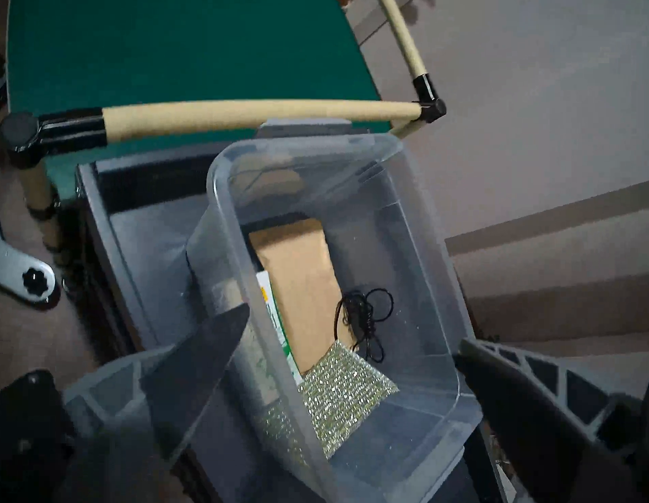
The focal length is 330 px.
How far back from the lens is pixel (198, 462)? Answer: 301 mm
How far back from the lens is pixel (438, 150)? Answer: 1770 mm
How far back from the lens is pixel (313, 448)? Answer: 192 mm
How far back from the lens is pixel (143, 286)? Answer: 308 mm
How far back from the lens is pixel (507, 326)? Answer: 2081 mm
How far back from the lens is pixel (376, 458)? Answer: 296 mm
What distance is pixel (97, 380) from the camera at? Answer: 65 mm
